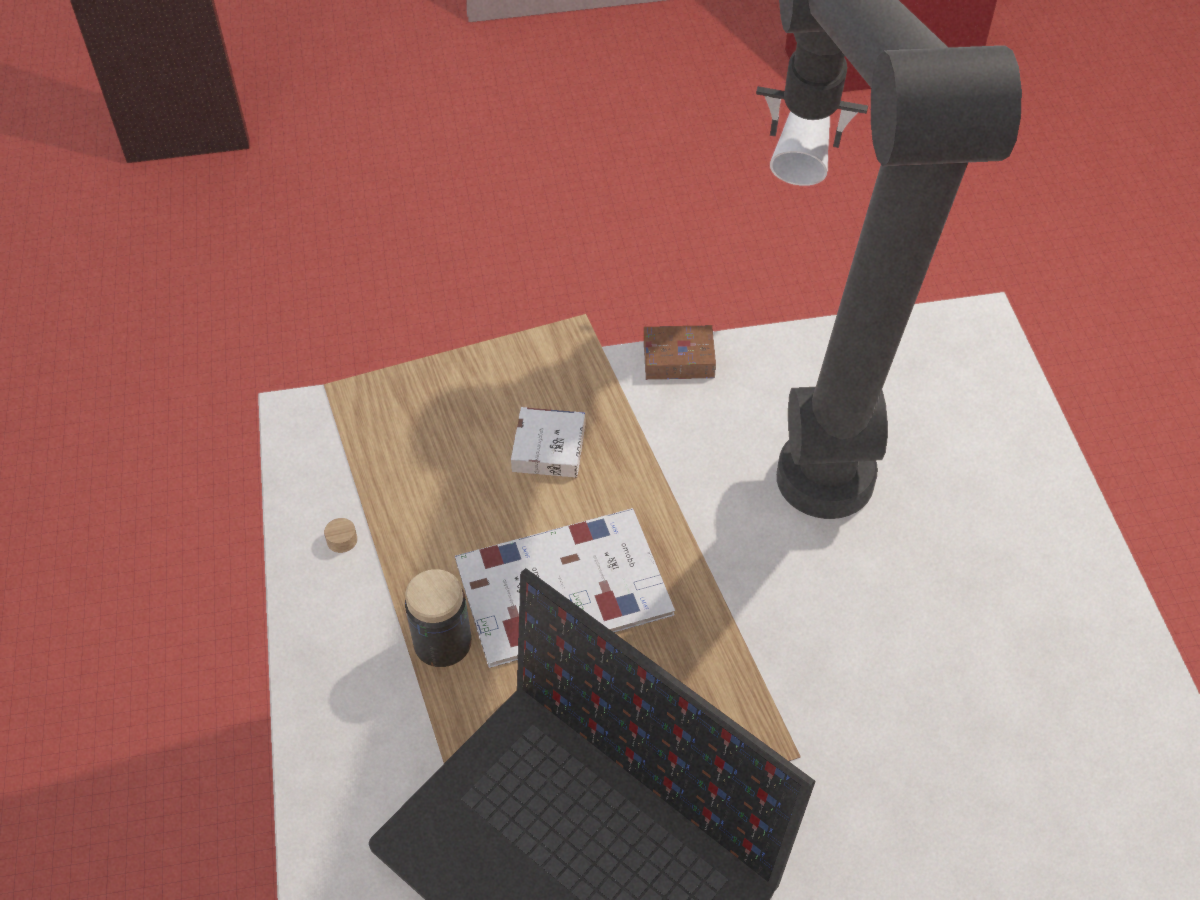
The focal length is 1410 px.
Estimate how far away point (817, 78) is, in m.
1.596
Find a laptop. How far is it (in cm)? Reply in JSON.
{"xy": [598, 784], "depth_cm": 147.6}
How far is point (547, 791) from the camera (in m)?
1.471
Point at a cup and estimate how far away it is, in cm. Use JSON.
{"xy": [802, 151], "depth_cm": 170.8}
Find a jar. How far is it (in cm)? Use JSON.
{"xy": [438, 618], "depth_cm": 149.2}
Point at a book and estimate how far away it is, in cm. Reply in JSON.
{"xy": [575, 566], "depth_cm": 164.3}
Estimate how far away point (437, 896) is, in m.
1.405
